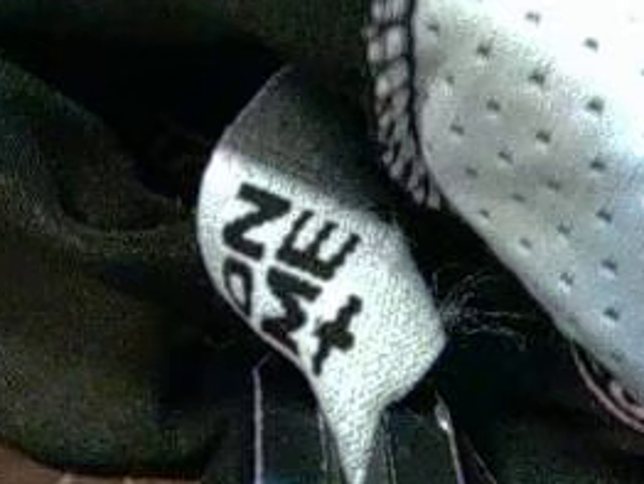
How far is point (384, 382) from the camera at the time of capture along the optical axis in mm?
85

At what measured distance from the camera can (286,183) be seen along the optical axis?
0.083 m

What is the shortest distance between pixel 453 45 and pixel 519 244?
0.050 ft

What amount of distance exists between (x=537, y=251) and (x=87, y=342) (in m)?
0.053

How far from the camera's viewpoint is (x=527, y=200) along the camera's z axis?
6.9 centimetres

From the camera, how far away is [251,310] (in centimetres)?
8.6

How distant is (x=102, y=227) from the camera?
0.099 metres

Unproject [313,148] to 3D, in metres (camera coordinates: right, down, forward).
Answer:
(-0.001, -0.008, 0.083)

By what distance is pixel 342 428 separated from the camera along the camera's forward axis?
85mm

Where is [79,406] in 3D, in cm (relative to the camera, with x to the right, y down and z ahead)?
(-2.6, 1.8, 10.7)

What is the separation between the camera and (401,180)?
0.077 m

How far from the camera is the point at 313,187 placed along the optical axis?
3.26 inches

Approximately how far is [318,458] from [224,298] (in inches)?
0.67

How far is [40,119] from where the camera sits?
0.096m

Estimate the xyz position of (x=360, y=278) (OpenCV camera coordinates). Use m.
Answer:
(0.003, 0.003, 0.084)

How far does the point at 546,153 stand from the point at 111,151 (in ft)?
0.159
